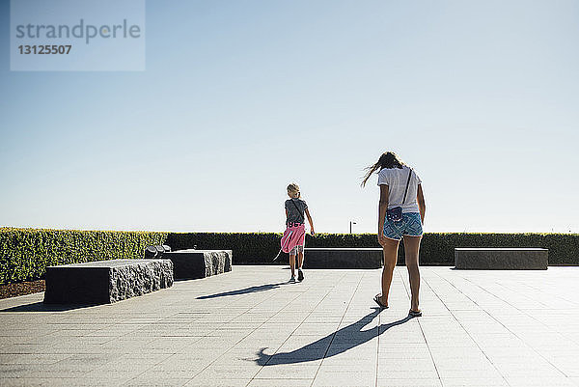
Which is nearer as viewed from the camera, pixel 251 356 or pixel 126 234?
pixel 251 356

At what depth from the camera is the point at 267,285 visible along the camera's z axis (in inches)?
466

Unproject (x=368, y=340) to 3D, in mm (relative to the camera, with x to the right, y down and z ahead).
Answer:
(752, 1403, 5711)

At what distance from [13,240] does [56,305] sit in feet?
13.4

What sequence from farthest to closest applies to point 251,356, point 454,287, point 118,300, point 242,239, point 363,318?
point 242,239 → point 454,287 → point 118,300 → point 363,318 → point 251,356

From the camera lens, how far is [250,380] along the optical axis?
4.21 m

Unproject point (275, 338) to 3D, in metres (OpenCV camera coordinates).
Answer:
(-0.14, 1.42, 5.85)

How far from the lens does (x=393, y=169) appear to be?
738cm

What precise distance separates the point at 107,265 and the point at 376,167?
14.2 feet

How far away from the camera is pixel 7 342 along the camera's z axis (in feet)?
18.9

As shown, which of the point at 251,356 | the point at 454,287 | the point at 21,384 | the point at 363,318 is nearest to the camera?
the point at 21,384

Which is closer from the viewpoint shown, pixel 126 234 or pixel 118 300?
pixel 118 300

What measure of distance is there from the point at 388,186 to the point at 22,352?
4.41 meters

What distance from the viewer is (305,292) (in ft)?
33.6

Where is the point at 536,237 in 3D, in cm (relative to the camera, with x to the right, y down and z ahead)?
(899, 162, 2177)

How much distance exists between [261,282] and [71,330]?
21.2 ft

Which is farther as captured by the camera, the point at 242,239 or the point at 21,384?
the point at 242,239

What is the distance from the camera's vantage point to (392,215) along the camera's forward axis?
7.29m

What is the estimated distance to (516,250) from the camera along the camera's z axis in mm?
17875

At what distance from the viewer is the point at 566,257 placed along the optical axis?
856 inches

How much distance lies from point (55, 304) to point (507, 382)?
6684 millimetres

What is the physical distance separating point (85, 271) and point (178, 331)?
2.97m

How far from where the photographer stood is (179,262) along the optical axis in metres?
13.6
